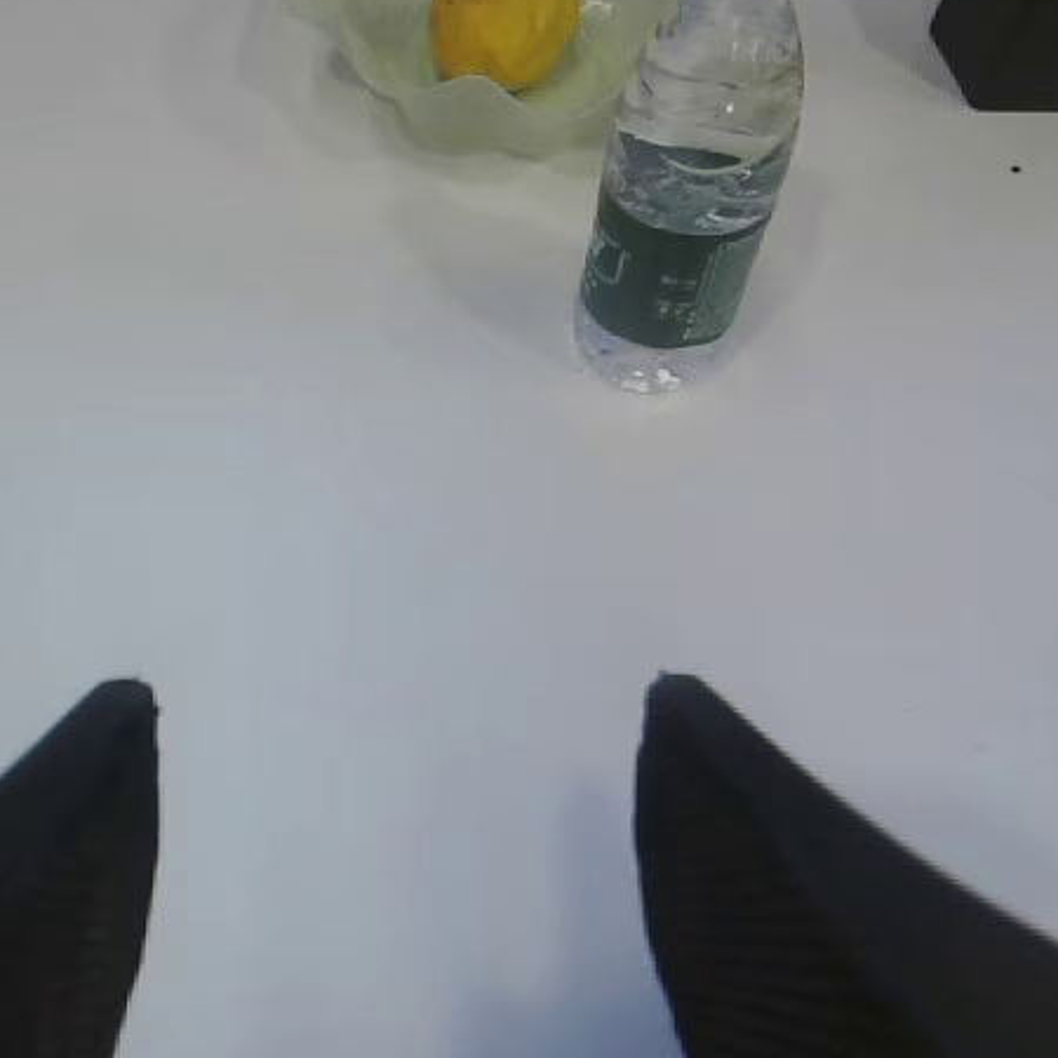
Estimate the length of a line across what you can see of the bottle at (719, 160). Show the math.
Actual span ≈ 5.5 cm
Endpoints: (615, 131), (782, 178)
Apparent span = √((782 - 615)² + (178 - 131)²) = 173 px
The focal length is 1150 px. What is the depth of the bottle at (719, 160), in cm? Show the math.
Depth = focal length × actual span / apparent span = 1150 × 5.5 / 173 = 36.6 cm
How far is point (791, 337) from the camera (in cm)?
45.9
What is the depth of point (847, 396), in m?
0.441
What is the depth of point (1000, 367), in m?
0.451
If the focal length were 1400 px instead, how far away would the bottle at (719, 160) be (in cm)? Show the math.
Depth = focal length × actual span / apparent span = 1400 × 5.5 / 173 = 44.5 cm
